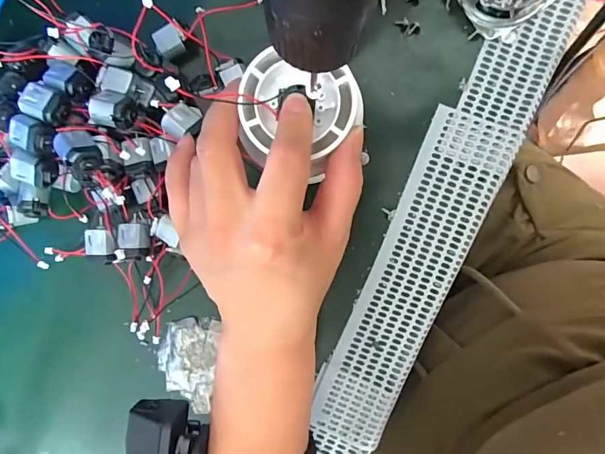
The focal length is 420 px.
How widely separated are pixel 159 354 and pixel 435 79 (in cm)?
26.0

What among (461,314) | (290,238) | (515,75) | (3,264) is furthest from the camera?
(461,314)

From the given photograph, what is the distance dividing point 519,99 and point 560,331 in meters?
0.150

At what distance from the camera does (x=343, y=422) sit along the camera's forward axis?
0.283m

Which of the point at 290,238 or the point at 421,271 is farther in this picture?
the point at 421,271

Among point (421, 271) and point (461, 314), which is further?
point (461, 314)

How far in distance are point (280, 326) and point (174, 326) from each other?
0.118m

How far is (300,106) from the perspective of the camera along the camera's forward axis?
0.620ft

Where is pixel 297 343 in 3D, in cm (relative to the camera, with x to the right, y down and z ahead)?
(-0.3, 5.9, 21.3)

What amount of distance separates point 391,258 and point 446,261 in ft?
0.115

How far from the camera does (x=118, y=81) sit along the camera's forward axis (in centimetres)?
25.0

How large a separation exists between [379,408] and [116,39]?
0.282 metres

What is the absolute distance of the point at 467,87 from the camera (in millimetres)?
264

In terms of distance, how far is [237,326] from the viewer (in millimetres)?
213

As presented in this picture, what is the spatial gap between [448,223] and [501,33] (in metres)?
0.121

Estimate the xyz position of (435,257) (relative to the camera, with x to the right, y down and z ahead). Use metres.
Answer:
(0.086, 0.020, 0.273)

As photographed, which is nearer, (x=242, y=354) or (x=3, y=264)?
(x=242, y=354)

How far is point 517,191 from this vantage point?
0.358 metres

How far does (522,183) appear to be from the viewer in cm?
35.6

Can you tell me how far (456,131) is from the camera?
26.6 cm

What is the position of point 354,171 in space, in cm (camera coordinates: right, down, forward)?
(2.4, -2.6, 19.6)

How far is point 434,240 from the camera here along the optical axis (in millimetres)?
273

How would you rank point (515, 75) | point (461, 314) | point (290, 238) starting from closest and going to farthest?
point (290, 238)
point (515, 75)
point (461, 314)
